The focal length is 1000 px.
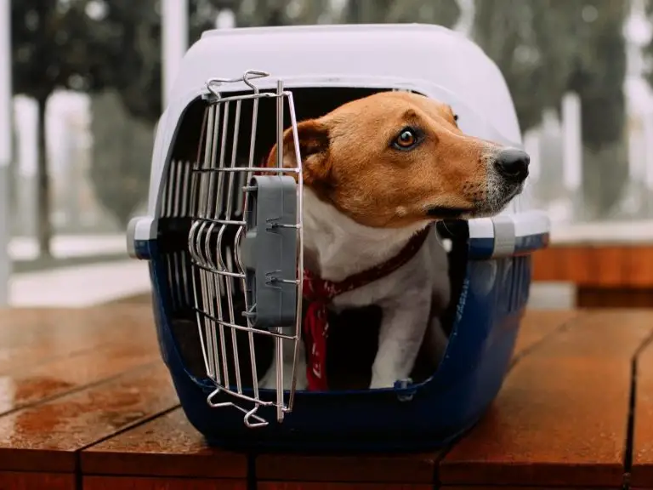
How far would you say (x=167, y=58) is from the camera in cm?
373

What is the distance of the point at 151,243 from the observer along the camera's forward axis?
1223mm

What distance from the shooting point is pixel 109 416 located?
1416 millimetres

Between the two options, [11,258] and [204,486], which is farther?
[11,258]

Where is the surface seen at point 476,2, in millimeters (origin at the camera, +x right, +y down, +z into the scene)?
(768, -1239, 5078)

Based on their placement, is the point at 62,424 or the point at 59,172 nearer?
the point at 62,424

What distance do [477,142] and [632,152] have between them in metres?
4.90

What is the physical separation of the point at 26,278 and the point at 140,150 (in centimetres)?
65

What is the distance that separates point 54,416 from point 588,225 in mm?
4484

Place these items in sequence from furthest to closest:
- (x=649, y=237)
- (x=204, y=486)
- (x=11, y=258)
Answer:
1. (x=649, y=237)
2. (x=11, y=258)
3. (x=204, y=486)

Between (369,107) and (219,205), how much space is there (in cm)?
20

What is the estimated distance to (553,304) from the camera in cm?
498

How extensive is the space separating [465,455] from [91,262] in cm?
285

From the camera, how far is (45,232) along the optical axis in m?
3.81

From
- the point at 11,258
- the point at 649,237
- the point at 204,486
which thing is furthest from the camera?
the point at 649,237

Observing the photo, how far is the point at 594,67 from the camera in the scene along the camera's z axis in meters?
5.60

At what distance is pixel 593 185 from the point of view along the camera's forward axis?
558 centimetres

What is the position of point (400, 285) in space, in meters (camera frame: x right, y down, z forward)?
(0.09, 0.05, 1.24)

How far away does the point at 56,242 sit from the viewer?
12.5 feet

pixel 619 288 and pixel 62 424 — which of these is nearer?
pixel 62 424

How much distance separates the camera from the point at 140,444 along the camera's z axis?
1.22m

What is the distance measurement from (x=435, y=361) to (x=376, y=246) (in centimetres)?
30

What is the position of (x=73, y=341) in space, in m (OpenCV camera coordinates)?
(-0.57, 0.22, 2.27)
